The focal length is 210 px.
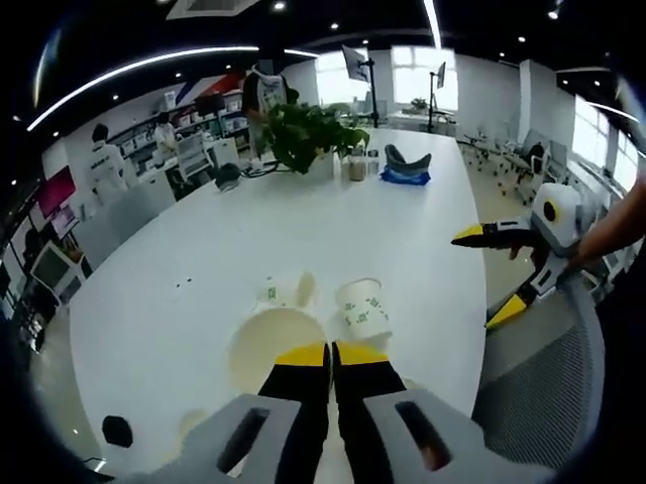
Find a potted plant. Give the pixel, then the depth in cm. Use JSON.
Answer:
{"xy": [303, 131], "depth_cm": 59.7}

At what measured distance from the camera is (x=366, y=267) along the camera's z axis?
0.413m

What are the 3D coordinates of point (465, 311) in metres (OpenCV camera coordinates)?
(0.239, 0.120, 0.300)

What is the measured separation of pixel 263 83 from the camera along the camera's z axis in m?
1.151

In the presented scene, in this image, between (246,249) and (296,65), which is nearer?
(246,249)

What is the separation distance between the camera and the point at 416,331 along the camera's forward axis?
0.291 meters

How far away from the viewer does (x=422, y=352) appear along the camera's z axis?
26.2cm

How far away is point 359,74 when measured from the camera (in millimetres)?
1598

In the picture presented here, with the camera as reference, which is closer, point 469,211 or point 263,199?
point 469,211

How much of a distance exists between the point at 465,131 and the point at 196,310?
5290 millimetres

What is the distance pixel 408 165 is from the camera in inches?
25.89

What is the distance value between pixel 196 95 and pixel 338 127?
552.1 cm

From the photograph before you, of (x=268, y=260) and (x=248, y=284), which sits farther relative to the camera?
(x=268, y=260)

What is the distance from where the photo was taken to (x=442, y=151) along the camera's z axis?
3.418ft

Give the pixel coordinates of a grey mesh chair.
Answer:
(544, 393)

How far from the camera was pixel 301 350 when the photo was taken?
0.097 meters

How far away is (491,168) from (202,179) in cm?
470.3

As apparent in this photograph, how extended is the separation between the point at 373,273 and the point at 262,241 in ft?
0.924

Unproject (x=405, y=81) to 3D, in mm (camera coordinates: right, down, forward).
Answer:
(1770, -3685, 3638)
